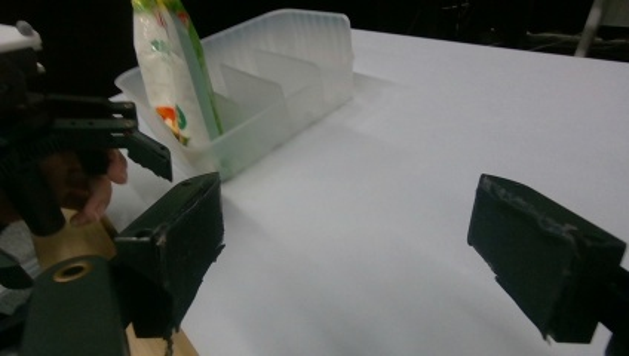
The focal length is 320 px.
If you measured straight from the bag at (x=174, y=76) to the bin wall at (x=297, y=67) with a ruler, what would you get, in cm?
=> roughly 14.0 centimeters
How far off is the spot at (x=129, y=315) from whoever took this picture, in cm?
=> About 6.7 centimeters from the camera.
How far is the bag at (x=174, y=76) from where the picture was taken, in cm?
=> Its depth is about 27.6 centimeters.
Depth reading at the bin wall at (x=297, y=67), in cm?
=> Roughly 36.5 centimeters from the viewpoint.
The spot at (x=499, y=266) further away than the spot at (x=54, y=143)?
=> No
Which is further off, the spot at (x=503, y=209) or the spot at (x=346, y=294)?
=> The spot at (x=346, y=294) is further away.
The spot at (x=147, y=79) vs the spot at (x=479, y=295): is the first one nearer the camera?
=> No
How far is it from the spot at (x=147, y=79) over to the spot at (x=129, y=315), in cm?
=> That's roughly 31.5 centimeters.
